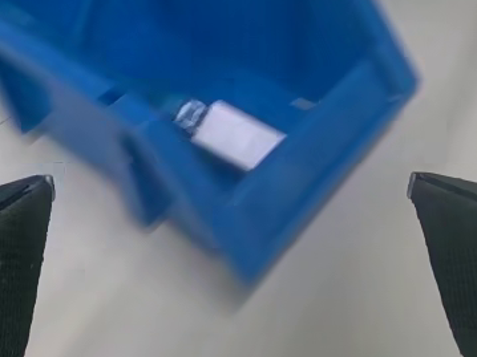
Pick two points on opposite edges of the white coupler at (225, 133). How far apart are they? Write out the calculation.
True size: about 2.3 cm
Endpoints: (214, 154), (238, 110)
Size in the image = sqrt((238 - 214)^2 + (154 - 110)^2) = 50 px
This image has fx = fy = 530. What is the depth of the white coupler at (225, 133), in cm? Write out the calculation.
Distance from the camera = focal length * true size / size in the image = 530 * 2.3 / 50 = 24.4 cm
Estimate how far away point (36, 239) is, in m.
0.094
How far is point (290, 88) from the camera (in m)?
0.263
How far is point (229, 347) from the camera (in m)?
0.191
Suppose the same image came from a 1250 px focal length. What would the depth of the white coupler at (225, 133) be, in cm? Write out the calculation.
Distance from the camera = focal length * true size / size in the image = 1250 * 2.3 / 50 = 57.5 cm
